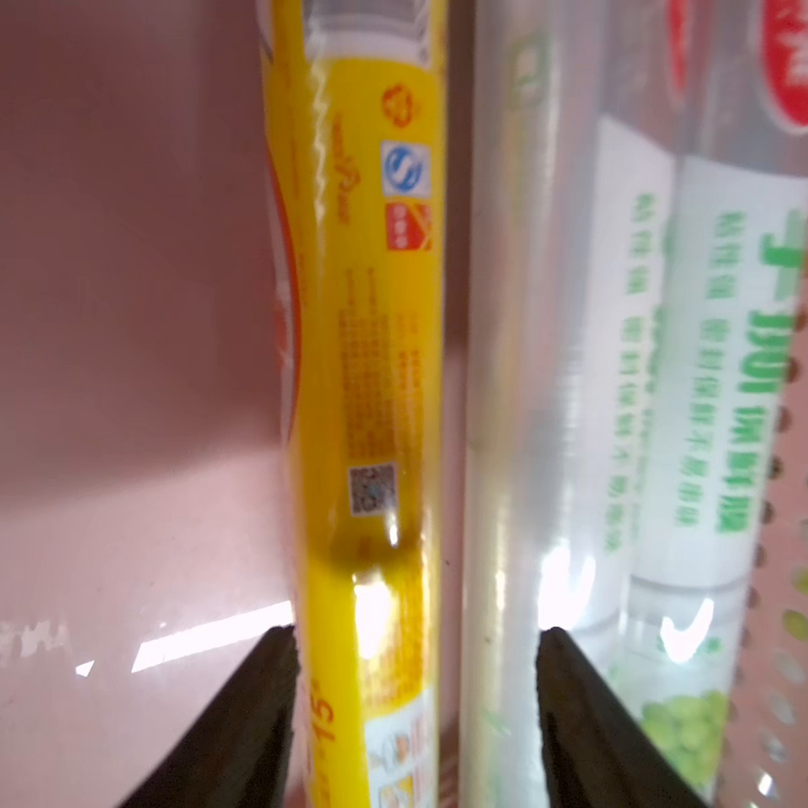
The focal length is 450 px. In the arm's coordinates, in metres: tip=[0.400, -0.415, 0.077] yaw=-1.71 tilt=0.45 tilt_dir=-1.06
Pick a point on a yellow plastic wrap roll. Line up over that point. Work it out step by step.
Yellow plastic wrap roll: at (365, 351)
Spot straight below the gripper: (398, 623)
Error right in the image ≈ -0.007 m
Error up in the image ≈ 0.058 m
Image right, in the arm's axes = (cos(yaw), sin(yaw)) = (cos(-1.71), sin(-1.71)) = (-0.139, -0.990)
Image up, in the arm's axes = (-sin(yaw), cos(yaw)) = (0.990, -0.139)
Move = error right * image right + error up * image up = -0.007 * (-0.139, -0.990) + 0.058 * (0.990, -0.139) = (0.058, -0.001) m
Goal = tip + move = (0.400, -0.415) + (0.058, -0.001) = (0.458, -0.416) m
Length of the move = sqrt(0.058^2 + (-0.001)^2) = 0.058 m
Lined up already (within 0.02 m)? 0.058 >= 0.02, so no
